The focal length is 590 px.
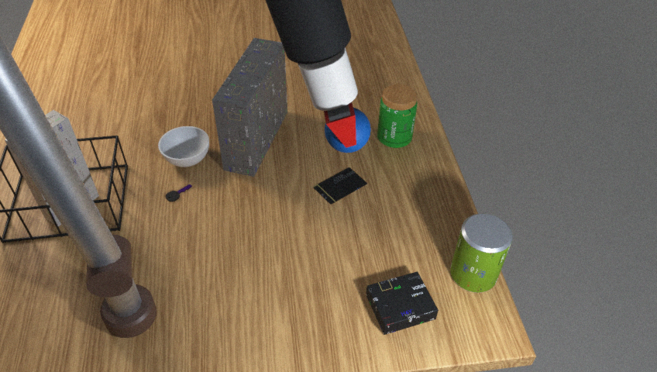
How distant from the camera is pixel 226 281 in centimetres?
92.6

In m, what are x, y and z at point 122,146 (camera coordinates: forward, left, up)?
(1.140, 0.398, 0.077)

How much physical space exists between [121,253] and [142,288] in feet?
0.38

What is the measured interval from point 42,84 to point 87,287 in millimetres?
694

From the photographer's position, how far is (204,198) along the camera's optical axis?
1049mm

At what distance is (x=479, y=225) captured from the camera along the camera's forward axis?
86.8cm

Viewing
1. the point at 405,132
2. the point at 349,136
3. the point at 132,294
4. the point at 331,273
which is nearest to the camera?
the point at 349,136

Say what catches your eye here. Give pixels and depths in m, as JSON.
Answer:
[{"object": "card", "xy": [339, 185], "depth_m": 1.073}, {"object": "key", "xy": [176, 194], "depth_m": 1.049}, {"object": "box", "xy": [251, 106], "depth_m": 0.992}, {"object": "can", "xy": [480, 252], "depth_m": 0.844}]

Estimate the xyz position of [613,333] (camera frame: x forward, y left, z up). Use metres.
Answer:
(1.849, -0.894, -0.464)

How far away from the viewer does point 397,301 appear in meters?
0.87

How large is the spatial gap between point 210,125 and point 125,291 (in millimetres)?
478

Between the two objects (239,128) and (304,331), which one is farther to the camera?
(239,128)

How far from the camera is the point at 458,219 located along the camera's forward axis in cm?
102.1

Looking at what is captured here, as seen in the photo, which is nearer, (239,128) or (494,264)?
(494,264)

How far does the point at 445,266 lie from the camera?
951 millimetres

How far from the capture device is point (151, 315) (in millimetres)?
858

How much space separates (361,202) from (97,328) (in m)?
0.47

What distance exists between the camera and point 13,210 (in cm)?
92.3
